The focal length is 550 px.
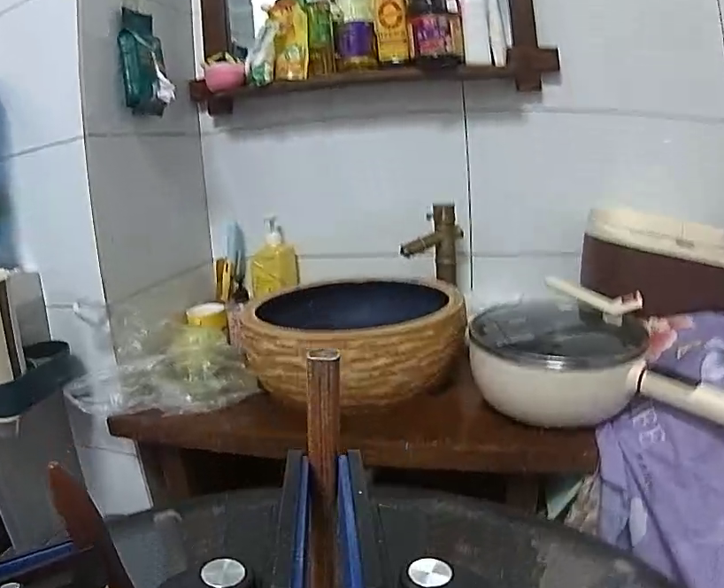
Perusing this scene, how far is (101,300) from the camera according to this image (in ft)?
2.875

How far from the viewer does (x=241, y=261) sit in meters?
1.210

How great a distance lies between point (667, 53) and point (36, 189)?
127.3 cm

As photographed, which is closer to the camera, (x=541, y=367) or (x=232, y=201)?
(x=541, y=367)

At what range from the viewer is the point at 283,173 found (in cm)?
117.3

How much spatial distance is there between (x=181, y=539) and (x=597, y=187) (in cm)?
98.5

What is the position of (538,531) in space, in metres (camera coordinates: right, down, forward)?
(0.198, 0.256, 0.534)

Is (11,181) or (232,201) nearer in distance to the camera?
(11,181)

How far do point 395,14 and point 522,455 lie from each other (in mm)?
815

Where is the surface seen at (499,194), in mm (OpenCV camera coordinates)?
(285, -206, 1088)

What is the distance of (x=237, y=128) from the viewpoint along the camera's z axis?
1173mm

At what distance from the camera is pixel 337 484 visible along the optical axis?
0.372 feet

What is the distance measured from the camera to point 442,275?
1072 millimetres

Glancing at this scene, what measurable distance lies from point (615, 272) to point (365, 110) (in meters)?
0.600

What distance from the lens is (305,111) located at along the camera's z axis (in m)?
1.131

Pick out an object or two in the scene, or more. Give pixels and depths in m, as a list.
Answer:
- cream pan (556, 374): 0.688 m
- woven-patterned basin (354, 338): 0.765 m
- dark wooden chopstick (323, 551): 0.116 m

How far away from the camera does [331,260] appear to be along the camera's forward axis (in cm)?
119.8

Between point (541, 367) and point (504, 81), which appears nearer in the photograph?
point (541, 367)
